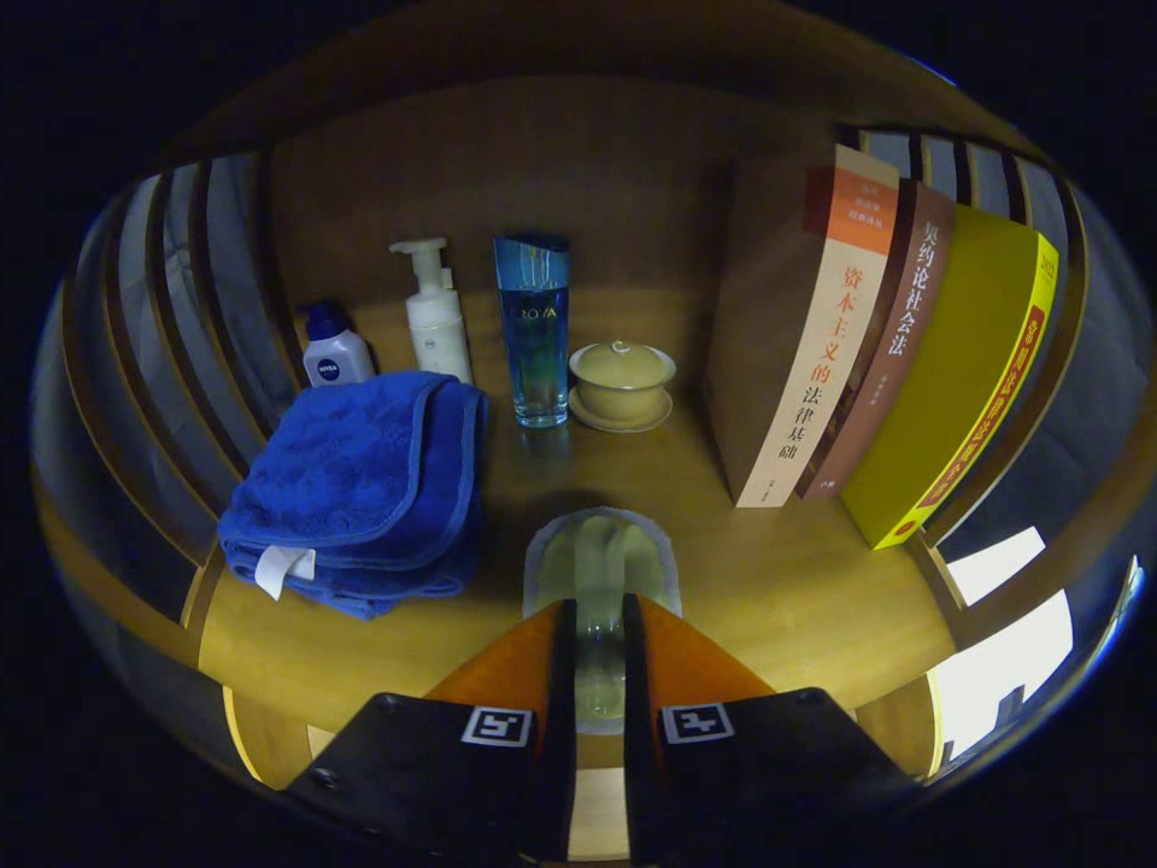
What's the minimum gripper opening that fits around the tall blue bottle at [532, 254] in inches? Round it. Reply in plain English.
I'd put it at 2 inches.
Which is at a greater distance from the camera, the tall blue bottle at [532, 254] or the small bottle at [339, 363]? Reply in plain English.
Farther: the small bottle
